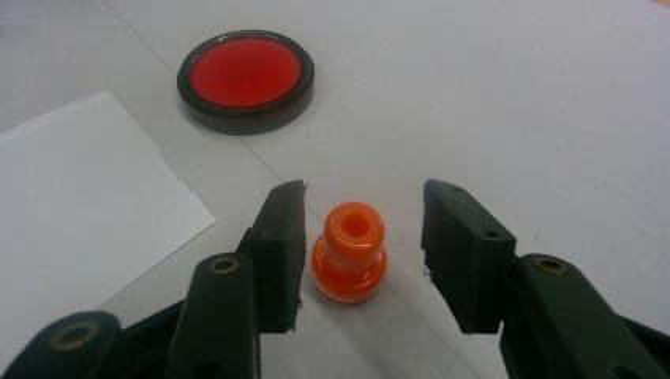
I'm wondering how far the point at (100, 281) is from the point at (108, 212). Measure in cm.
3.0 cm
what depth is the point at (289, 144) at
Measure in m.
0.162 m
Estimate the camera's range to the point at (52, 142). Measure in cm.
15.9 cm
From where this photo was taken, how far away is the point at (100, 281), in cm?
12.4 cm
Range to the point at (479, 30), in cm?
21.8 cm
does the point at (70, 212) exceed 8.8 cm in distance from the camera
yes
